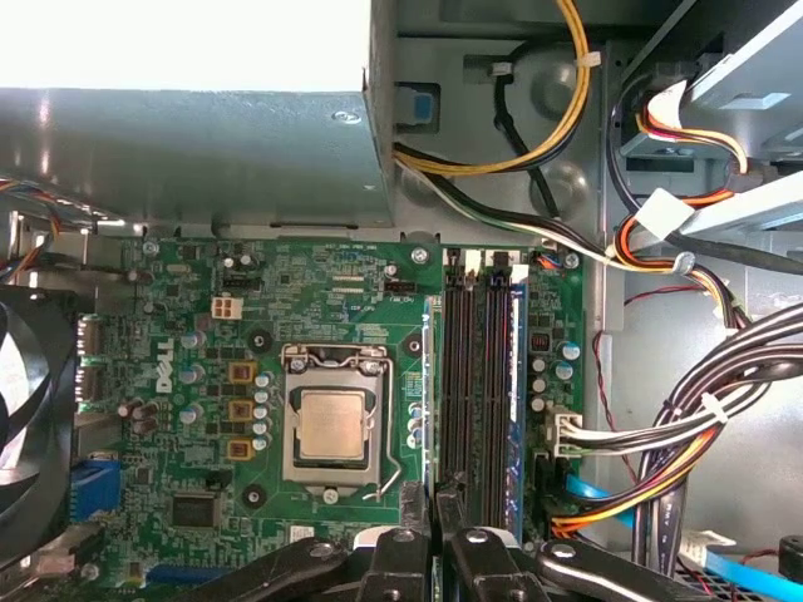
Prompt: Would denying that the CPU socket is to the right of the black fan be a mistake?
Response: Yes

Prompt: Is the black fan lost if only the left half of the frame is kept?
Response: No

